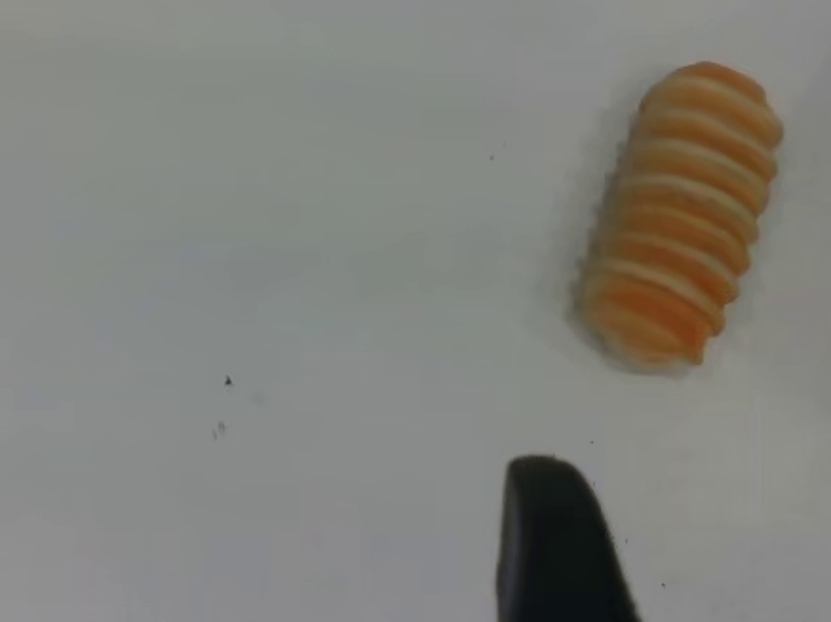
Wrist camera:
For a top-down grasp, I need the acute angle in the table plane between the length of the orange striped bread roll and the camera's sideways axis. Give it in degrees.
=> 69
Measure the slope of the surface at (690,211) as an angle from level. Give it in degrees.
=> 1
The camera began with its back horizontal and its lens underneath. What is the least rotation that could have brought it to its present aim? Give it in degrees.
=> 24
